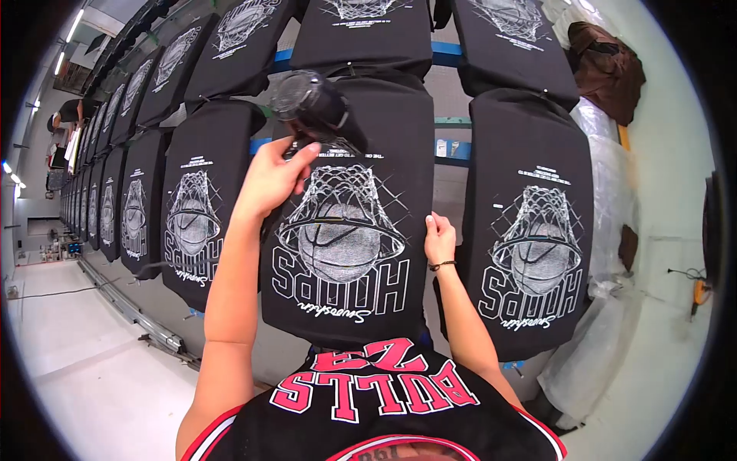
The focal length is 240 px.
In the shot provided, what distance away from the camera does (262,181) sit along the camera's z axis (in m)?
0.263

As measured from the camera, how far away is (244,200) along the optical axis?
26.3 centimetres

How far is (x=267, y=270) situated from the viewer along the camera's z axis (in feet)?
1.866

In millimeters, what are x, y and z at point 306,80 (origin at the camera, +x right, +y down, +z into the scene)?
(-63, -172, 225)

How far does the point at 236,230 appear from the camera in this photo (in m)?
0.264

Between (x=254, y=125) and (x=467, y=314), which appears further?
(x=254, y=125)

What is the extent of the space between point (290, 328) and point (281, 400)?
0.389 meters

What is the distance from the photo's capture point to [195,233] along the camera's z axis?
0.611 m

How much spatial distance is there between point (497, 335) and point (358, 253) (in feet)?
1.343

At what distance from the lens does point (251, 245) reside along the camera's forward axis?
0.283 metres

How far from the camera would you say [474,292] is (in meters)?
0.489

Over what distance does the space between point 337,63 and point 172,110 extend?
0.774 metres

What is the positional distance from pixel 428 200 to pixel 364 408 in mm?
421

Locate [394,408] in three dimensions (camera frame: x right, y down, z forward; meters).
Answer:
(0.035, 0.186, 0.196)

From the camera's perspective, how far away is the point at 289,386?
241 mm

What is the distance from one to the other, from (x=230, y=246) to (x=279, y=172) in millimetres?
113

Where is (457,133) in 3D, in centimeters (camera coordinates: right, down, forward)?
(51.6, -52.3, 112.3)

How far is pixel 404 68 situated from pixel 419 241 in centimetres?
45.7

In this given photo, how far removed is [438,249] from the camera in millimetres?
444
